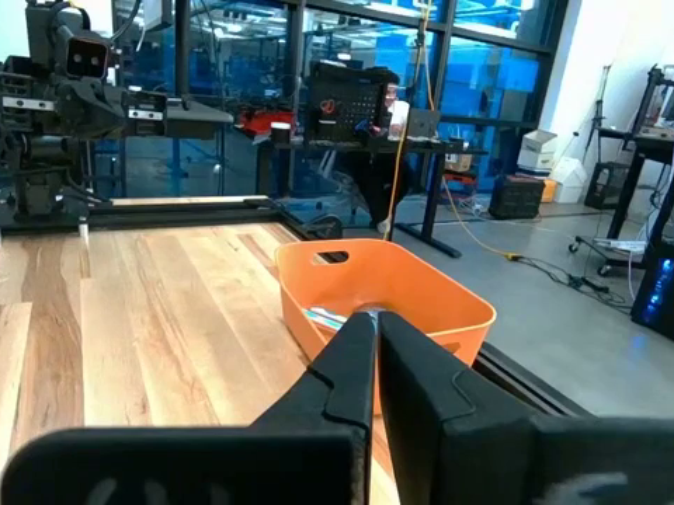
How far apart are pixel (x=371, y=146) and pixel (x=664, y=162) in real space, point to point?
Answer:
Roughly 1.96 meters
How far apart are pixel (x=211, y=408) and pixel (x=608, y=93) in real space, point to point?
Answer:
Roughly 6.16 meters
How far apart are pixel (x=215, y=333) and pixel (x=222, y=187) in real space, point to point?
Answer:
Roughly 3.29 meters
